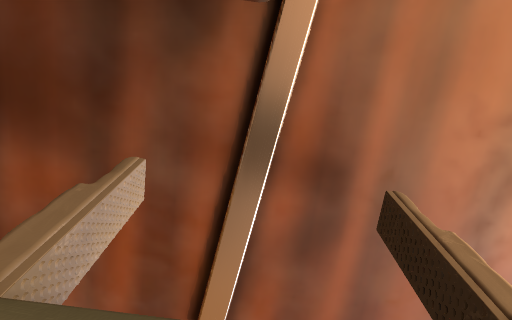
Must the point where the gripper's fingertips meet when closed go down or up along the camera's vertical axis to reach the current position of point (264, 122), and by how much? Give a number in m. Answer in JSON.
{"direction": "up", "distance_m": 0.040}

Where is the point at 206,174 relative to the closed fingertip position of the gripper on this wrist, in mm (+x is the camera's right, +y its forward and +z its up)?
(-34, 19, 10)

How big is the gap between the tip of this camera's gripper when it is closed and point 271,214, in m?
0.030

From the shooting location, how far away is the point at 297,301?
250 mm

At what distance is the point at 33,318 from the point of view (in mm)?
70

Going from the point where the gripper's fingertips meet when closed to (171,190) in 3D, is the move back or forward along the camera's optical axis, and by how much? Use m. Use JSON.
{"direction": "forward", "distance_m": 0.022}

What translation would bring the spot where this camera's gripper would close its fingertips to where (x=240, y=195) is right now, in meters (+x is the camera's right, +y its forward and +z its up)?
(-0.013, 0.014, -0.002)

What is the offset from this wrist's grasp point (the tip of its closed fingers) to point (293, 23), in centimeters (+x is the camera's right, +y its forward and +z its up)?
(1.5, -1.3, 8.9)

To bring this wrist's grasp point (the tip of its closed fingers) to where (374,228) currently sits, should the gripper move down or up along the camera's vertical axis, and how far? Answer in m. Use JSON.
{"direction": "down", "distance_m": 0.023}

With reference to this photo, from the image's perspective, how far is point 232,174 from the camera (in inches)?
8.90

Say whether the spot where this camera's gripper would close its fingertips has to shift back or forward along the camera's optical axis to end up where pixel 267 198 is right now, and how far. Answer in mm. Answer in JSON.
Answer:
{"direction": "forward", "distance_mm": 23}

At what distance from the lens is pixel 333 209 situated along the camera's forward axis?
0.231 m

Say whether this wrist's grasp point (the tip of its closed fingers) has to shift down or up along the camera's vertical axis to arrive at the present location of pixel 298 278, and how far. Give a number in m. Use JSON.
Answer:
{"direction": "down", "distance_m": 0.057}

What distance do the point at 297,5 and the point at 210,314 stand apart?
0.191 meters

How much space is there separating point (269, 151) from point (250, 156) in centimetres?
1.1

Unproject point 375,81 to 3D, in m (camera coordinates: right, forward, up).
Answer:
(0.066, 0.210, 0.043)

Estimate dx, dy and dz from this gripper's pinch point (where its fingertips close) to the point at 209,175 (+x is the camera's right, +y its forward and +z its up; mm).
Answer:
(-32, 19, 10)

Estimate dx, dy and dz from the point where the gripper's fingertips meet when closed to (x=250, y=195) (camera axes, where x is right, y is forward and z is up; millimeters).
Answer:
(-7, 14, -2)

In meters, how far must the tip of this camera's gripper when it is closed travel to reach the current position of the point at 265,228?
0.037
